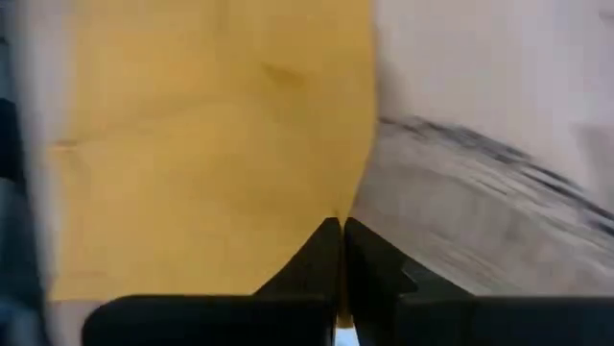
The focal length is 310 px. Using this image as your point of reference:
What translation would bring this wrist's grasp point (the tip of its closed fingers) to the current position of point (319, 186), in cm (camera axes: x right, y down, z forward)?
(-0.3, -1.1, 8.8)

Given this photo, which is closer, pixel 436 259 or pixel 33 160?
pixel 436 259

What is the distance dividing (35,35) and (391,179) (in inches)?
11.07

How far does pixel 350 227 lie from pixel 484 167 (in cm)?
12.9

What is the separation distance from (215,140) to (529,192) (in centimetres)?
19.4

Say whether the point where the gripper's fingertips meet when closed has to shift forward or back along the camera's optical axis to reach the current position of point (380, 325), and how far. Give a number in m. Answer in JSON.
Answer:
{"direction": "back", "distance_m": 0.043}

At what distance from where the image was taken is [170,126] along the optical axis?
21.2 cm

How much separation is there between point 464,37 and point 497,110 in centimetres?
4.9

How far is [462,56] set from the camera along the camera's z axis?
192 millimetres

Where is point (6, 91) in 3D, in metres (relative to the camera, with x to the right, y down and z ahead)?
(-0.228, -0.063, 0.233)

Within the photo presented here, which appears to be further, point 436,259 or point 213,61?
point 213,61

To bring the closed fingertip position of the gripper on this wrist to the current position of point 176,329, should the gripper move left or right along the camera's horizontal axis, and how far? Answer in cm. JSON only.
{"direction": "left", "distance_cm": 2.6}

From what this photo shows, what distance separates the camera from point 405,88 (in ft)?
0.638

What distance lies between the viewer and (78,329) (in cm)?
21.1

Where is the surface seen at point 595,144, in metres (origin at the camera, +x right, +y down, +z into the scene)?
(0.166, -0.018, 0.178)

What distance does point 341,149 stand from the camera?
0.646 ft

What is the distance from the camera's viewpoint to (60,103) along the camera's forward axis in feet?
0.742

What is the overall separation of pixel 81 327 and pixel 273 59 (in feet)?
0.735

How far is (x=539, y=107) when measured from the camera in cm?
18.4

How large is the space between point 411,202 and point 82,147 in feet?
0.751

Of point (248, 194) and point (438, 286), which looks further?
point (248, 194)

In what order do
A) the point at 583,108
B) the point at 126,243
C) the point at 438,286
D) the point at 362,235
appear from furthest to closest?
the point at 126,243 → the point at 583,108 → the point at 362,235 → the point at 438,286

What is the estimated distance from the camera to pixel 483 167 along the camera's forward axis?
184mm

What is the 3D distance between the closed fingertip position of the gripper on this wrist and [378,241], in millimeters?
27

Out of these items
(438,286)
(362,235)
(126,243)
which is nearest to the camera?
(438,286)

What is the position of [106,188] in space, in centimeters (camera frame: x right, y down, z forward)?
(-14.0, 0.9, 21.4)

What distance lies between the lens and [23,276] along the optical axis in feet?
0.717
